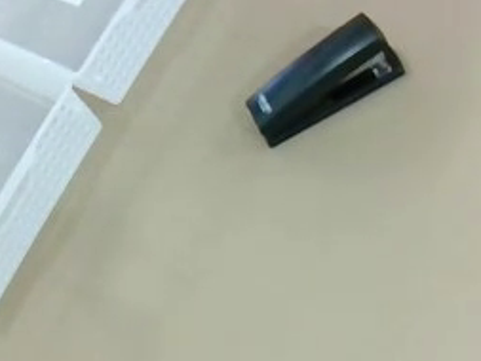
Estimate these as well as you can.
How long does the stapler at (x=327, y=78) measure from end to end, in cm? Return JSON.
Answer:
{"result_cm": 11.3}
